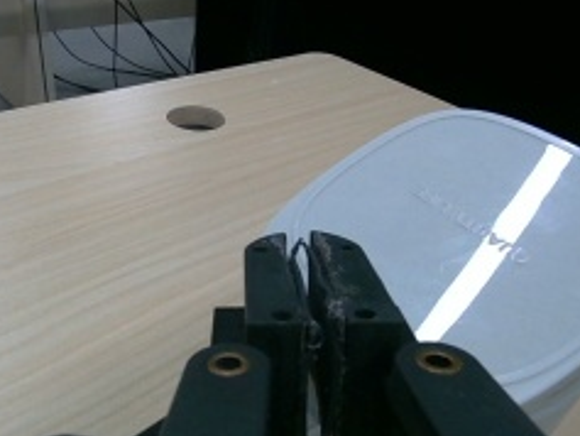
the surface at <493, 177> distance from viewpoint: 5.6 inches
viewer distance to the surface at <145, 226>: 12.4 inches
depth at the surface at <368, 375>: 3.0 inches
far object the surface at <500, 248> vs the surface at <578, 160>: the surface at <578, 160>
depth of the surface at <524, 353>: 3.8 inches
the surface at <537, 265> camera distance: 4.6 inches
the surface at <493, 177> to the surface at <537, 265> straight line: 1.3 inches
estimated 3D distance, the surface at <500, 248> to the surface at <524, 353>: 1.2 inches
